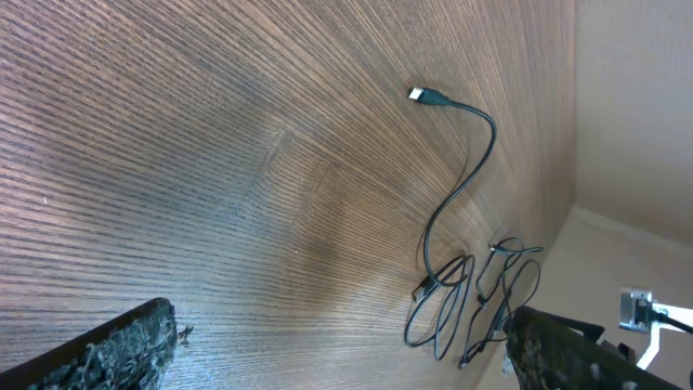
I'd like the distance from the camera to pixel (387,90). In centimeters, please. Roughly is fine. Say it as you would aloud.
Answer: Twenty centimetres
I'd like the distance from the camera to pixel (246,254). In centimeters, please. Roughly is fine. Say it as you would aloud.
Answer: Seventeen centimetres
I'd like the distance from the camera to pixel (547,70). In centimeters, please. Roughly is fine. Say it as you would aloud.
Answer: Thirty-seven centimetres
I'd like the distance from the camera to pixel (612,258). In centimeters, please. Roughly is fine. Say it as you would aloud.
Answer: Eighty-four centimetres
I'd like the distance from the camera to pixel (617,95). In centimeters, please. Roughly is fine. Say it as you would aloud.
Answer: Forty-five centimetres
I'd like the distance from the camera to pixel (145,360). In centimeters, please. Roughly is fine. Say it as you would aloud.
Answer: Eight centimetres
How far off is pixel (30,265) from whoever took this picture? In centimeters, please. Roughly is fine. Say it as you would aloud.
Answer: Eleven centimetres
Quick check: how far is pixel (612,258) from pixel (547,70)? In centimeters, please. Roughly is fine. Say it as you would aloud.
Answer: Sixty-nine centimetres
